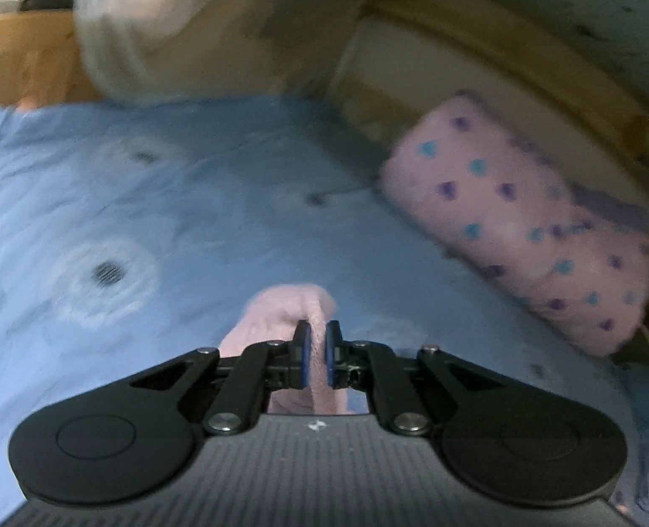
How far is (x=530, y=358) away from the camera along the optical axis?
0.537 metres

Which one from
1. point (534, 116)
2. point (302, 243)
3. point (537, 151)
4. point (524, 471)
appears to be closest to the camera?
point (524, 471)

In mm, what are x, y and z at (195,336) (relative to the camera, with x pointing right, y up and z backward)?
(-127, -73, -288)

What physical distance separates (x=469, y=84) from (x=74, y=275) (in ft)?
4.495

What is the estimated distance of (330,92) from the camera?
4.348 feet

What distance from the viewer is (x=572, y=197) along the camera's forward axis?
2.155 feet

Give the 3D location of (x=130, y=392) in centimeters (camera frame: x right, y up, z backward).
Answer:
(-4.8, -3.2, -6.3)

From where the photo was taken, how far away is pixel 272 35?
0.807 metres

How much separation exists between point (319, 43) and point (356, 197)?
74.3cm

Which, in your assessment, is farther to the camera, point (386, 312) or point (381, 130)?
point (381, 130)

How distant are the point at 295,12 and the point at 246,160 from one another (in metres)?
0.607

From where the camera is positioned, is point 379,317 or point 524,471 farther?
point 379,317

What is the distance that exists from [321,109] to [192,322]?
1228 millimetres

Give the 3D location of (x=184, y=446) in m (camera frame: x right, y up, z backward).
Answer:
(-0.027, -0.036, -0.049)

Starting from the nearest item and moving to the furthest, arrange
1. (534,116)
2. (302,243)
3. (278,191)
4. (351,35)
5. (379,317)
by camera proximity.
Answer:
(379,317) → (302,243) → (278,191) → (534,116) → (351,35)

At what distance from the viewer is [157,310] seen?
0.290 m

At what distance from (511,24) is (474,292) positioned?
1.090m

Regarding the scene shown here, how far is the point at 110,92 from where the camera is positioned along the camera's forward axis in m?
0.520

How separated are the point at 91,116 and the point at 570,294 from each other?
1.181 m

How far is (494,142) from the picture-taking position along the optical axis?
650mm

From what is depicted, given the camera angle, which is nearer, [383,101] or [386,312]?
[386,312]

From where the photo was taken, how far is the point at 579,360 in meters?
0.624

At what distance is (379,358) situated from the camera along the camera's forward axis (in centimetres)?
9.6
